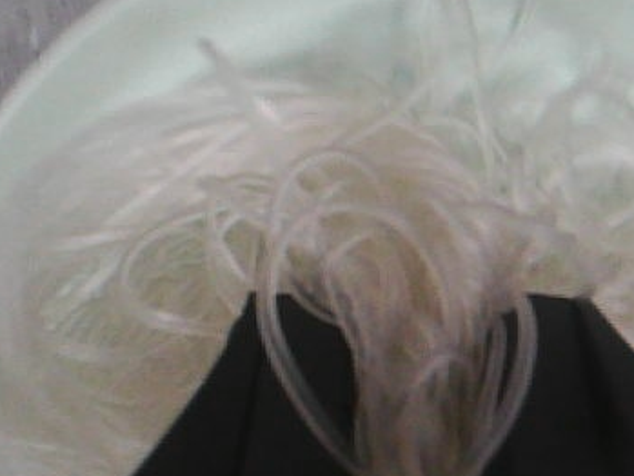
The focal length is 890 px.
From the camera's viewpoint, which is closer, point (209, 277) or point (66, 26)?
point (209, 277)

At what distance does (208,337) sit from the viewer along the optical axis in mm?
173

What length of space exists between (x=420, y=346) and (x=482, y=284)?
1.5 centimetres

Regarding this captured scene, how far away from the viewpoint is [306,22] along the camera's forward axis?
0.625ft

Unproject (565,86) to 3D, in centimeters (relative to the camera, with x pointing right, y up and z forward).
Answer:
(5.3, 3.2, 18.5)

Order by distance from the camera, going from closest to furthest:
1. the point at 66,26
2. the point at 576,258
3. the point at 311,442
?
the point at 311,442 < the point at 576,258 < the point at 66,26

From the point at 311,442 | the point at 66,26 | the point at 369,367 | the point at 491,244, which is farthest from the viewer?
the point at 66,26

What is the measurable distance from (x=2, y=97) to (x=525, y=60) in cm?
11.5

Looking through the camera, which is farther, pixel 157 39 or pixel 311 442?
pixel 157 39

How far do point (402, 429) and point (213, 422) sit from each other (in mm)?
30

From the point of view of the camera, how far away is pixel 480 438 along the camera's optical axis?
10.3cm

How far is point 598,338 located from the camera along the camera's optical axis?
0.323ft

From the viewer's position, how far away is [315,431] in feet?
0.289

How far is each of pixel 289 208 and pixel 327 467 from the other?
0.229 ft

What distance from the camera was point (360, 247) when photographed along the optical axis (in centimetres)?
13.3

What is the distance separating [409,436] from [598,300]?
3.19 inches

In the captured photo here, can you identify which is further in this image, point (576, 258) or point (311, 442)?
point (576, 258)

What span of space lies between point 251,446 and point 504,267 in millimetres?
61

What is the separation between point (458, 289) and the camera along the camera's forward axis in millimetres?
123

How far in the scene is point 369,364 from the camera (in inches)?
4.47

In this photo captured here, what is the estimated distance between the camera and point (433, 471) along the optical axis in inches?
4.34

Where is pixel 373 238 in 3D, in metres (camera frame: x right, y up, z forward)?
(0.008, 0.000, 0.135)

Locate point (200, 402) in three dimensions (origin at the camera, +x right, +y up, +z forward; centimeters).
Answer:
(-1.1, -1.6, 9.3)
